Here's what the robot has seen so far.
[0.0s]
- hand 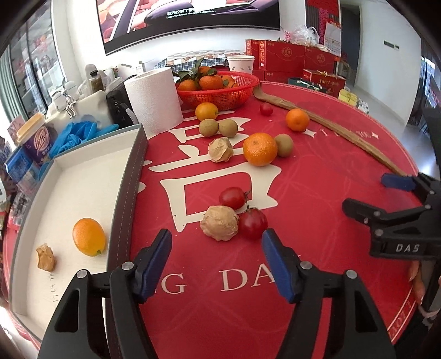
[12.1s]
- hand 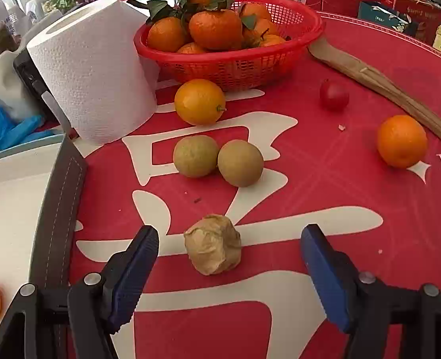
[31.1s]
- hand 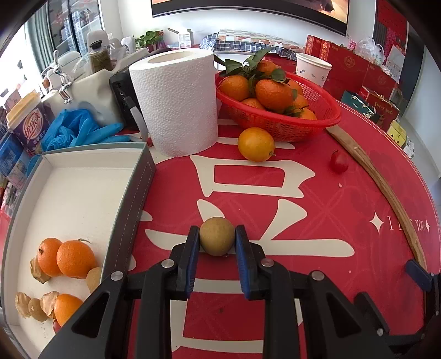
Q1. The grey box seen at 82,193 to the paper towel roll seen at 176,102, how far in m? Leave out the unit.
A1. 0.144

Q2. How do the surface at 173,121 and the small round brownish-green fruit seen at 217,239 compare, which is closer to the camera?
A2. small round brownish-green fruit seen at 217,239

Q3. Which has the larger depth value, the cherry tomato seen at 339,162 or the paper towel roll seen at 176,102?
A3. cherry tomato

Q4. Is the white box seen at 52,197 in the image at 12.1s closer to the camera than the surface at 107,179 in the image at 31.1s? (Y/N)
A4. Y

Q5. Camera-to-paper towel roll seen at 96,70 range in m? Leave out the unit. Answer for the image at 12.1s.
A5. 0.135

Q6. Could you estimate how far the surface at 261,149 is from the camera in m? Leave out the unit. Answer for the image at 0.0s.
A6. 0.164

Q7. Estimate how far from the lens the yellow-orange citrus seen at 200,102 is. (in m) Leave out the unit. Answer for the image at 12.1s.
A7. 0.154

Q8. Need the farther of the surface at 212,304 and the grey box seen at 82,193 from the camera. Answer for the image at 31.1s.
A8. grey box seen at 82,193

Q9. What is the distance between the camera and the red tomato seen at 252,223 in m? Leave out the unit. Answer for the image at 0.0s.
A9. 0.127

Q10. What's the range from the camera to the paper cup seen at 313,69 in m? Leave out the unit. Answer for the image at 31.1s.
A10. 0.201

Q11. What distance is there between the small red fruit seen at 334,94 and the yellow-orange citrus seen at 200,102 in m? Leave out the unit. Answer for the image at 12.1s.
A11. 0.099

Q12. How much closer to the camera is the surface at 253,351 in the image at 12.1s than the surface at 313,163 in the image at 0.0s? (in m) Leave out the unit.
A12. 0.088

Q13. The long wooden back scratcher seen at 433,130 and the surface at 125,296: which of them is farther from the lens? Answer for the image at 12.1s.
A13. long wooden back scratcher seen at 433,130

